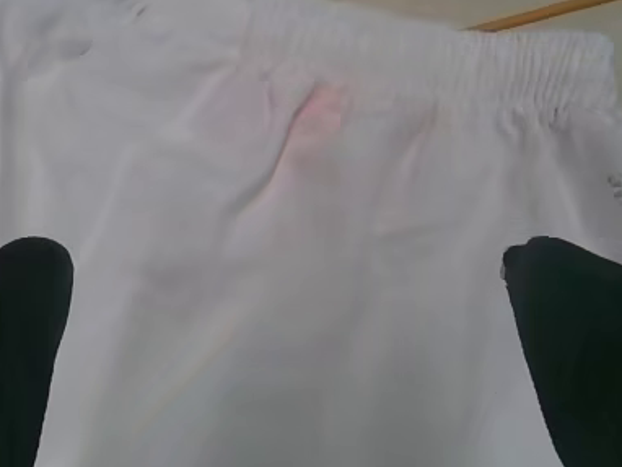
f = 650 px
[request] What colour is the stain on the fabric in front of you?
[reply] The stain is pinkish.
[request] Measure how far the surface at (446, 222) and the elastic waistband at (432, 65) are from each other.
[reply] In the real scene, the surface at (446, 222) and the elastic waistband at (432, 65) are separated by 75 mm, point to point.
[request] Report the depth value at the surface at (341, 215).
[reply] The depth at the surface at (341, 215) is 216 mm.
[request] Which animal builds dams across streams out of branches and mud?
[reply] Beavers build dams across streams out of branches and mud.
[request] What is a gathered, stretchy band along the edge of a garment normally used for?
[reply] It is used to hold the garment snugly in place when it's worn.
[request] If I'm looking through this camera, how far away is the elastic waistband at (432, 65)?
[reply] The elastic waistband at (432, 65) appears at a camera distance of 255 mm.
[request] What's the distance to the surface at (145, 62) from the camera position?
[reply] The surface at (145, 62) sits 256 mm from the camera.
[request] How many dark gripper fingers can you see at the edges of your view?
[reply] Two gripper fingers.
